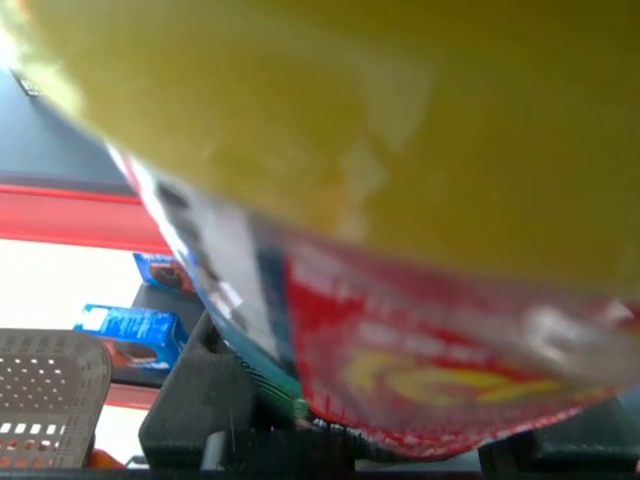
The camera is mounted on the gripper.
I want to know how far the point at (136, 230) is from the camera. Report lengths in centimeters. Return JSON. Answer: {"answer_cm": 27.9}
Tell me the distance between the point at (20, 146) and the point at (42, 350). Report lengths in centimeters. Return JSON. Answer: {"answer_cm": 14.2}
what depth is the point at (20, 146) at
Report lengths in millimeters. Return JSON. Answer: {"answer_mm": 301}
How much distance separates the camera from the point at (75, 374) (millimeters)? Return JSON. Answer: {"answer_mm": 263}
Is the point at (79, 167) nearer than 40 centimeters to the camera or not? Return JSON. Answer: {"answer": true}
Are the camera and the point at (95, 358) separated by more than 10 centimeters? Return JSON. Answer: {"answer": true}
